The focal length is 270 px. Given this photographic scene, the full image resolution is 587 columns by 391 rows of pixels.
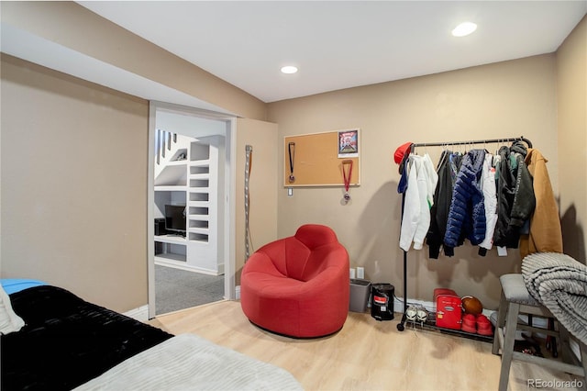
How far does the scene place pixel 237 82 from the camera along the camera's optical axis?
3.03 m

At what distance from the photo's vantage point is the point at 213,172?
446 cm

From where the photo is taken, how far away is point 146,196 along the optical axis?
2.69 metres

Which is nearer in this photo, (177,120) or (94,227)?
(94,227)

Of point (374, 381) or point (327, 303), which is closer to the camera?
point (374, 381)

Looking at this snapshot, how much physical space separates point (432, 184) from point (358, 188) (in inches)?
34.6

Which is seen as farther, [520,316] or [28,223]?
[520,316]

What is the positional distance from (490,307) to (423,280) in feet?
1.94

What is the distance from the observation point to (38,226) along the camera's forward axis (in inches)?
77.5

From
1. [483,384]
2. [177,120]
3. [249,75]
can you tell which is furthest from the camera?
[177,120]

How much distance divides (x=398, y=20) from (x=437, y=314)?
2428 millimetres

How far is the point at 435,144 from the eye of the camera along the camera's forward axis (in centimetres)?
267

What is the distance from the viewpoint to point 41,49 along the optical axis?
173 centimetres

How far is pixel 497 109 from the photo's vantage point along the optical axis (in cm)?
254

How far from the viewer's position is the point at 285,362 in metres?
2.00

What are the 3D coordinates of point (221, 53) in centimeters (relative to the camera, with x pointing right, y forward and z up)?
(-63, 241, 124)

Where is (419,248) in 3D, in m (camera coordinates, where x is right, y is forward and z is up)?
(1.08, 2.35, -0.45)

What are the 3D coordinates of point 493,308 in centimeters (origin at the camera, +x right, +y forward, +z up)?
(186, 255, -105)

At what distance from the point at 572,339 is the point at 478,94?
2.10 m

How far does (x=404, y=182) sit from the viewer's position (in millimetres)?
2494

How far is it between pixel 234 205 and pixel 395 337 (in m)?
2.14

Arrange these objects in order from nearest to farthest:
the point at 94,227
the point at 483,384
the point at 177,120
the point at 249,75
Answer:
the point at 483,384, the point at 94,227, the point at 249,75, the point at 177,120

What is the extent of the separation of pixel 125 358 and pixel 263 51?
7.64 feet
